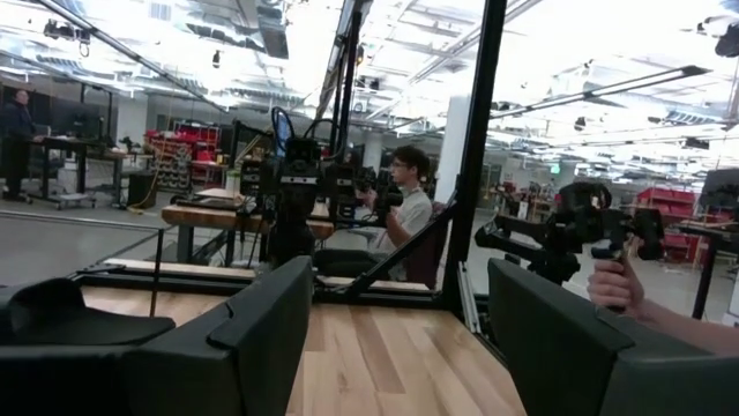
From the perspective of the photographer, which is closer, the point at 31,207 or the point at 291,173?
the point at 291,173

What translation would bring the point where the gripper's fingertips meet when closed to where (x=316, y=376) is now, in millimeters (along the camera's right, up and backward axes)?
(-84, -203, -393)

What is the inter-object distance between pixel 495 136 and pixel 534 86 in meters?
0.785

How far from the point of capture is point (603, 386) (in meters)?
0.059

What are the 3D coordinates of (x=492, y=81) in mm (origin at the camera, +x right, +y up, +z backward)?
(242, 261, -749)

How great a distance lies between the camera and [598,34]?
390.4 centimetres

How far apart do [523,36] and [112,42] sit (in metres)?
5.266

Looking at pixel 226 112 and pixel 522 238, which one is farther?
pixel 226 112

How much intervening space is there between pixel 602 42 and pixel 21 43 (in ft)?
23.069

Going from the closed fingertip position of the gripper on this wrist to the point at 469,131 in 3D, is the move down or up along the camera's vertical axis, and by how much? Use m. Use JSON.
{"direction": "up", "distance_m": 0.184}

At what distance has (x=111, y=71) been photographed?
201.52 inches

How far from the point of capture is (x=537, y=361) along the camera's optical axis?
0.078m

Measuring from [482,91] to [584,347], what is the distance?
0.758 metres

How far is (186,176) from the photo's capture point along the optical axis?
16.896 feet

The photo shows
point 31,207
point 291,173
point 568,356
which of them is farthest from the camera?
point 31,207

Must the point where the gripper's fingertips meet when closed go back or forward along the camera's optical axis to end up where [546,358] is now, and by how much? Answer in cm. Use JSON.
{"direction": "back", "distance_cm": 3.5}

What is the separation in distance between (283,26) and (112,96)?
2.740 meters

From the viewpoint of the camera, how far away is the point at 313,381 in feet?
1.607

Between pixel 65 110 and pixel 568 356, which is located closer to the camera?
pixel 568 356

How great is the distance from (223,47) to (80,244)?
9.720 ft

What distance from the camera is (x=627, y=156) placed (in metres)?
4.845

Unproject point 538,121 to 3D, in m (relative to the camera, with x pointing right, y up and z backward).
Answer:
(2.234, 1.198, -4.989)

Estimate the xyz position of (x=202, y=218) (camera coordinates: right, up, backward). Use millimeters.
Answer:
(-793, -36, -1745)

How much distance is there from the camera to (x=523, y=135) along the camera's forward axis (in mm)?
5071

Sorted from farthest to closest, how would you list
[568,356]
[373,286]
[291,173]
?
[373,286]
[291,173]
[568,356]

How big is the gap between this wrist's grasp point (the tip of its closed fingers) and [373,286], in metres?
0.771

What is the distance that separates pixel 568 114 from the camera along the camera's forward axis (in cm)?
489.6
